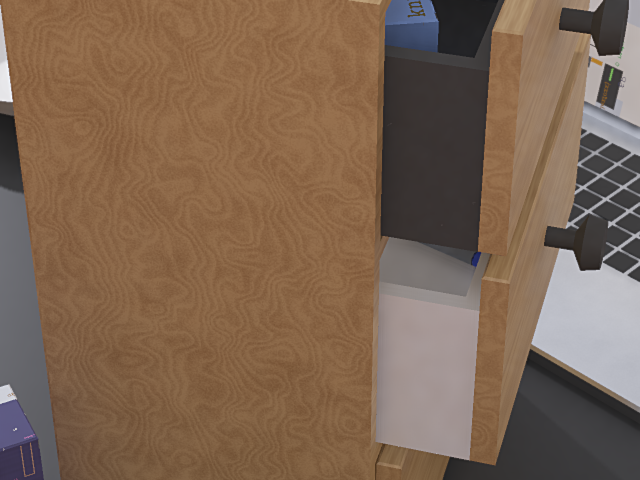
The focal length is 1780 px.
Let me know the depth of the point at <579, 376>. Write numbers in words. one hundred four centimetres
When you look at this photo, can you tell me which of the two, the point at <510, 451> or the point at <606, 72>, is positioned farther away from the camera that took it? the point at <606, 72>
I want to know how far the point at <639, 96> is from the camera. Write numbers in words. one hundred twenty-two centimetres
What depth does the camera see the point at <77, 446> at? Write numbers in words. eighty-six centimetres
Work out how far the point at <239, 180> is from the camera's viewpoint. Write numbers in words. seventy-four centimetres
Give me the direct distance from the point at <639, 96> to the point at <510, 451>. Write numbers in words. thirty-three centimetres
